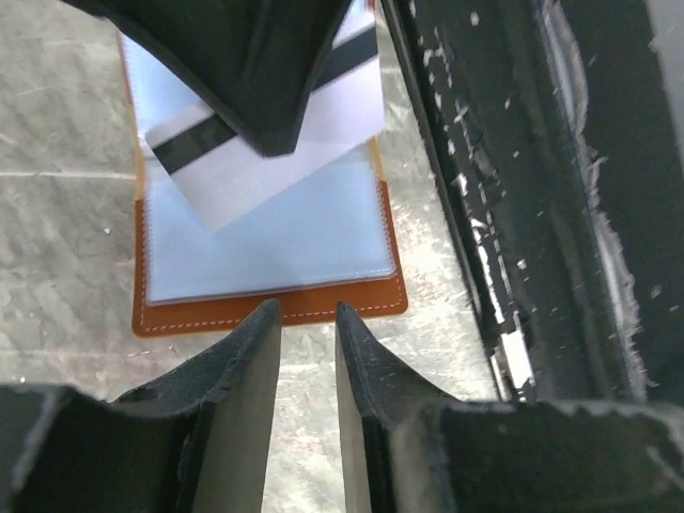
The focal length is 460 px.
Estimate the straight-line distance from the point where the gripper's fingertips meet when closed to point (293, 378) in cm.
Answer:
8.0

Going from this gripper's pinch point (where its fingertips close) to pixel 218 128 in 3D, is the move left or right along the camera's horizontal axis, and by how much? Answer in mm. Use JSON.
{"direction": "left", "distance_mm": 29}

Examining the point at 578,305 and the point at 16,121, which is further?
the point at 578,305

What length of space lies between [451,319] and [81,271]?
17.2 centimetres

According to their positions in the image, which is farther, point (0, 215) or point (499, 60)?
point (499, 60)

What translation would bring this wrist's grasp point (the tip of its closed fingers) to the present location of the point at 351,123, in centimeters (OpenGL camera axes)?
(1.4, 6.9, -2.8)

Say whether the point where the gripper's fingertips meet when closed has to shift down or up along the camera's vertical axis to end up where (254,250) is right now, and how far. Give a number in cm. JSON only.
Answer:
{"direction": "up", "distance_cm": 2.1}

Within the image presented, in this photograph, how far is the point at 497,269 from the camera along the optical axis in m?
0.230

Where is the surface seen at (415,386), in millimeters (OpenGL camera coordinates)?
(13, -23, -83)

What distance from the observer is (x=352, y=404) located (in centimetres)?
7.6

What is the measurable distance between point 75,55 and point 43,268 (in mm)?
91

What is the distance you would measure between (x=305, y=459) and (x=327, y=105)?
164mm

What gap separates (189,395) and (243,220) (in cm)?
12.1

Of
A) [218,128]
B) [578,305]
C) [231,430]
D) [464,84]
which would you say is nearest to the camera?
[231,430]

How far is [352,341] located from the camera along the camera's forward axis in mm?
107

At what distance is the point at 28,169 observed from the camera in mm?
188

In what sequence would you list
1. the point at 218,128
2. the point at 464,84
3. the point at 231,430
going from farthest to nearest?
the point at 464,84 → the point at 218,128 → the point at 231,430

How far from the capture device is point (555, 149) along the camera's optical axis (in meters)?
0.228

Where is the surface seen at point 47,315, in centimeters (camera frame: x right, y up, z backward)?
(-12.8, -2.6, -19.5)

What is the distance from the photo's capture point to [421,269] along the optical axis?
0.224 m

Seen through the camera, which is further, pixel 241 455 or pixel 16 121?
pixel 16 121

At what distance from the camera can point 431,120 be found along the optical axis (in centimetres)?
21.7

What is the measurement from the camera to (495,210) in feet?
0.742

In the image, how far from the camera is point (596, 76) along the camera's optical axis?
224mm

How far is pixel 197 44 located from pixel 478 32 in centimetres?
15.0

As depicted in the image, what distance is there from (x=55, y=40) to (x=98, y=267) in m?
0.096

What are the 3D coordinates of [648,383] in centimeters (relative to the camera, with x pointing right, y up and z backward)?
(16.2, -6.7, -24.7)
